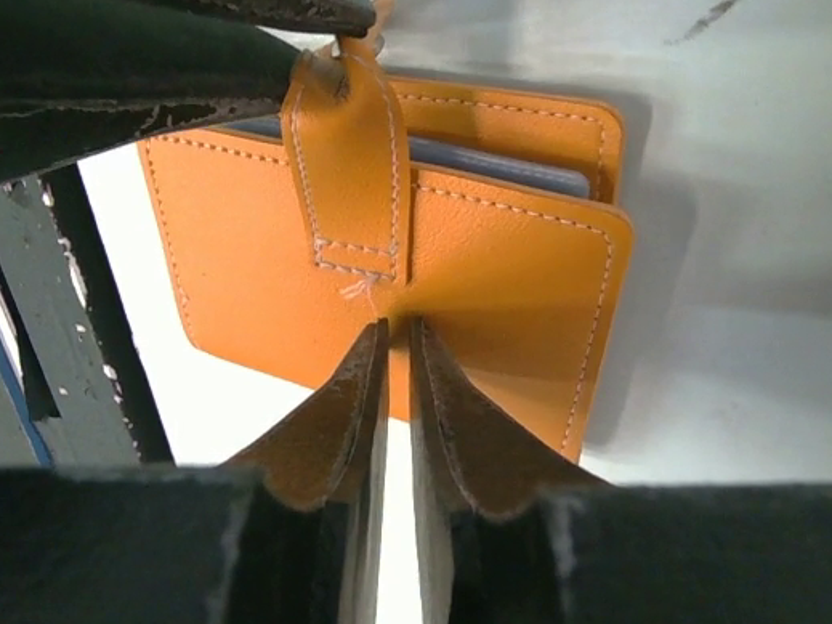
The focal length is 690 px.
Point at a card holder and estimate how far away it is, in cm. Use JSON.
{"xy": [488, 255], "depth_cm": 12.8}
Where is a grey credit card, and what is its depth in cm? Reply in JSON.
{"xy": [534, 175], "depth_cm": 12.5}
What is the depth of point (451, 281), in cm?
13.4
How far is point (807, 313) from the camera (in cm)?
12.5
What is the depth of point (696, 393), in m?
0.141
